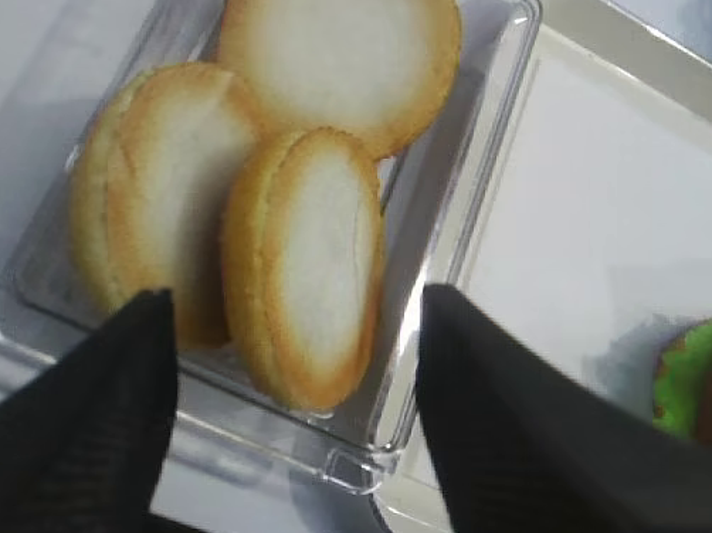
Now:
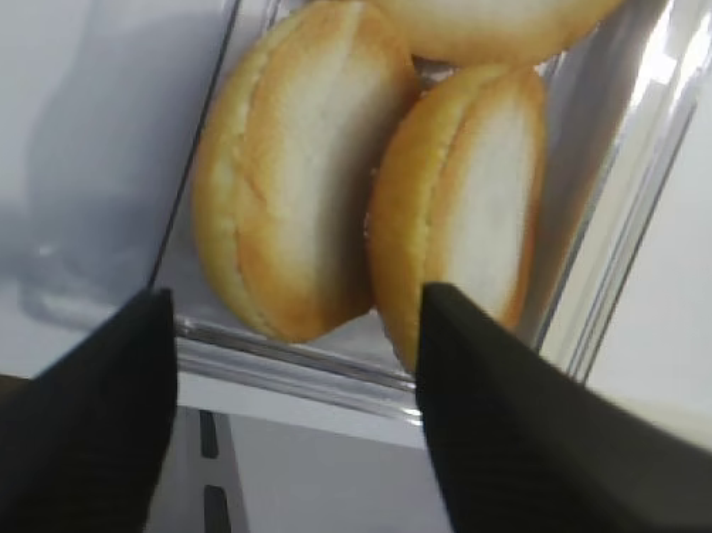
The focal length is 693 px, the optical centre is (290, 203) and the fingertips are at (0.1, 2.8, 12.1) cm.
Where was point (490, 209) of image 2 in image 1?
[327, 237]
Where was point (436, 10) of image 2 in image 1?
[293, 108]
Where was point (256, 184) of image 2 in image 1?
[129, 157]
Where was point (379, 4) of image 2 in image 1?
[247, 83]
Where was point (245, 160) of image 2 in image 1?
[123, 133]
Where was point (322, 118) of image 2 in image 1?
[193, 139]
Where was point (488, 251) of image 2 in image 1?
[326, 276]
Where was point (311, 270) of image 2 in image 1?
[169, 265]
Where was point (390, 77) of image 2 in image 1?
[253, 142]
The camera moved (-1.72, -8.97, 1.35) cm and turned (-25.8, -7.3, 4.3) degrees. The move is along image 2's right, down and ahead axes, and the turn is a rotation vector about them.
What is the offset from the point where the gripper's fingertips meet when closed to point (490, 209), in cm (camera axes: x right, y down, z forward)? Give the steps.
In image 1: (327, 237)
Lens distortion: small
Corrected for the turn = (327, 237) rotated by (25.8, 7.3, -4.3) degrees = (415, -100)
Parallax in y = -100 − 209 = -309 px
Pixels from centre = -100 − 203 = -303 px
Depth = (focal length × move down − pixels from centre × move ahead) ÷ parallax = (693 × (-8.97) − (-303) × 1.35) ÷ (-309) = (-6216.21 − (-409.05)) ÷ (-309) = -5807.16 ÷ (-309) = 18.8 cm
Right of the camera = (x − centre x) × depth ÷ focal length = (490 − 290) × 18.8 ÷ 693 = 5.4 cm
Down from the camera = (y − centre y) × depth ÷ focal length = (209 − 203) × 18.8 ÷ 693 = 0.2 cm
From the fingertips = (right, down, depth) − fingertips = (5.4, 0.2, 18.8) − (0.1, 2.8, 12.1) = (5.3, -2.6, 6.7) cm
Between the fingers? no
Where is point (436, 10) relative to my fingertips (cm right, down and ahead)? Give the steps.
In image 1: (293, 108)
Lens distortion: small
Corrected for the turn = (293, 108) rotated by (25.8, 7.3, -4.3) degrees = (370, -264)
Parallax in y = -264 − 10 = -274 px
Pixels from centre = -264 − 203 = -467 px
Depth = (focal length × move down − pixels from centre × move ahead) ÷ parallax = (693 × (-8.97) − (-467) × 1.35) ÷ (-274) = (-6216.21 − (-630.45)) ÷ (-274) = -5585.76 ÷ (-274) = 20.4 cm
Right of the camera = (x − centre x) × depth ÷ focal length = (436 − 290) × 20.4 ÷ 693 = 4.3 cm
Down from the camera = (y − centre y) × depth ÷ focal length = (10 − 203) × 20.4 ÷ 693 = -5.7 cm
From the fingertips = (right, down, depth) − fingertips = (4.3, -5.7, 20.4) − (0.1, 2.8, 12.1) = (4.2, -8.5, 8.3) cm
Between the fingers? no
